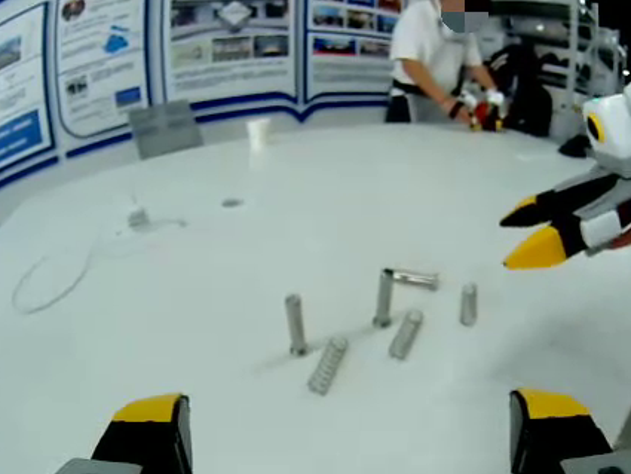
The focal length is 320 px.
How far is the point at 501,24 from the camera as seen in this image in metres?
2.161

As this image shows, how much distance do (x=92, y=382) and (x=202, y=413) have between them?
12.3cm

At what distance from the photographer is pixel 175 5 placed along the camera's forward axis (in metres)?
1.503

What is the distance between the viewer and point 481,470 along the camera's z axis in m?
0.144

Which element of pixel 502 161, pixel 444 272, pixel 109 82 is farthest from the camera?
pixel 109 82

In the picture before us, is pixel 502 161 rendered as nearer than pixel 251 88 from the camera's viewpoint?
Yes

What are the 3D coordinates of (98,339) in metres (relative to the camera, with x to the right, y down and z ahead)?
(-0.232, 0.104, 0.262)

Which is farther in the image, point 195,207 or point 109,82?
point 109,82

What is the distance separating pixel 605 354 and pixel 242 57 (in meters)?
2.335

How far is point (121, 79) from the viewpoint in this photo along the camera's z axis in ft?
5.220

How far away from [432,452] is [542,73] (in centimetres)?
257.5

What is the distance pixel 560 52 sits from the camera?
7.337ft

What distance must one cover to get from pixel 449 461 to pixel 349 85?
2.611m

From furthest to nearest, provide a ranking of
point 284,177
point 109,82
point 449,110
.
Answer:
point 109,82
point 449,110
point 284,177

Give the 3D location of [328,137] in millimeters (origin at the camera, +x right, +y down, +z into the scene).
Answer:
(42, -340, 1039)

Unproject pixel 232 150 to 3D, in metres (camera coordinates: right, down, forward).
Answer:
(-0.257, -0.263, 0.919)

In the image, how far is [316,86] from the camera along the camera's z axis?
88.73 inches

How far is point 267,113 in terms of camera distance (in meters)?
2.203

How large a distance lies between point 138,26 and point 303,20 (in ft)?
3.866

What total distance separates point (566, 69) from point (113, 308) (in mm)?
2475

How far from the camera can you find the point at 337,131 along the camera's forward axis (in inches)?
44.84

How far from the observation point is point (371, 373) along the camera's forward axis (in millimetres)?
231
